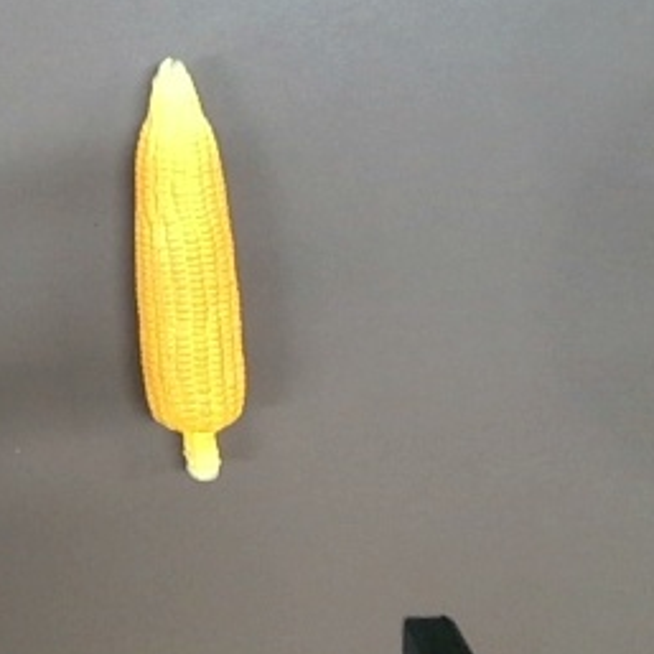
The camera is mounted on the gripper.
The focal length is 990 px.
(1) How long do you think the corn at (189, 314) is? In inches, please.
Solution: About 8.5 inches.
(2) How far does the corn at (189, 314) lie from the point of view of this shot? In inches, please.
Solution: The depth is 18.7 inches.
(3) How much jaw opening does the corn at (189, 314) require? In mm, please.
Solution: About 48 millimeters, judging by the image.
